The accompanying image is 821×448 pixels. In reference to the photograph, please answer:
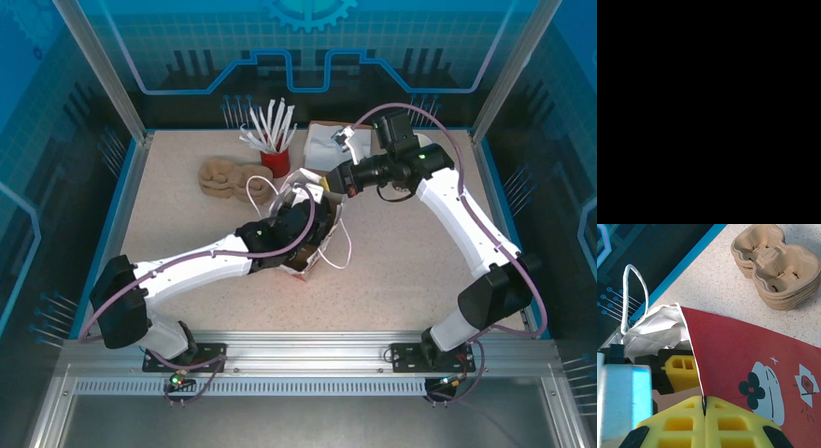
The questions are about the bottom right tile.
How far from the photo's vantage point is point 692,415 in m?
0.07

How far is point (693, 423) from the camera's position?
0.220ft

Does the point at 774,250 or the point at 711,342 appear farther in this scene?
the point at 774,250

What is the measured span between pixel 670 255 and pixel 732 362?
2.240 feet

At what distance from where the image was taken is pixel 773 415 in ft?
0.37

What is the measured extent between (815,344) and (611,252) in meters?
0.65

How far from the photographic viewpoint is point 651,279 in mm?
715

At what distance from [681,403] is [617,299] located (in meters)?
0.73

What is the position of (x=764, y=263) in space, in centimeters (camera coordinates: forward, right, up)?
(37.3, 11.2, 14.7)

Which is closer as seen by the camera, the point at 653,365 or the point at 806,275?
the point at 653,365

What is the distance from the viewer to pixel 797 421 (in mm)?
125

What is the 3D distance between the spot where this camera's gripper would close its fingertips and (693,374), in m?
0.08

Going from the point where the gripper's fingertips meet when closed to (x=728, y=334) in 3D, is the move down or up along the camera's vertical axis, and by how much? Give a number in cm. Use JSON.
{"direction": "up", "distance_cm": 3.6}

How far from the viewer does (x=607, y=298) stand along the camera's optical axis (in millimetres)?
673

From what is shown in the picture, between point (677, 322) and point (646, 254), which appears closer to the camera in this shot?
point (677, 322)

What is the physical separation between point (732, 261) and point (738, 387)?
518mm

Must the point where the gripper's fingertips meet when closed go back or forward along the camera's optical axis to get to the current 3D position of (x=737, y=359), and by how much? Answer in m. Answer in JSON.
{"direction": "forward", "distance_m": 0.023}

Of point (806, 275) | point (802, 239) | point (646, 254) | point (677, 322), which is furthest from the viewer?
point (646, 254)

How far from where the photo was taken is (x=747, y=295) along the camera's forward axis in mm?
478

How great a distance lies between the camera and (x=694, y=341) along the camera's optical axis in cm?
10.1

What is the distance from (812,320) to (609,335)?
2.485 feet

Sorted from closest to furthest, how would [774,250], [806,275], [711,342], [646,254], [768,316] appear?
[711,342] < [806,275] < [774,250] < [768,316] < [646,254]

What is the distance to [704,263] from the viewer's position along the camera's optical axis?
62.4 cm

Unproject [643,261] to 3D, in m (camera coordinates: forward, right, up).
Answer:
(0.657, -0.238, 0.272)

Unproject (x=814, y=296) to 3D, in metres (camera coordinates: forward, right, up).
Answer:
(0.386, 0.220, 0.083)

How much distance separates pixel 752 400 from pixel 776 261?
34.0 cm

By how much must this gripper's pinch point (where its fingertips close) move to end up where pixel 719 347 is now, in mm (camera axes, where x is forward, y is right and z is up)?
(18, 8, 29)
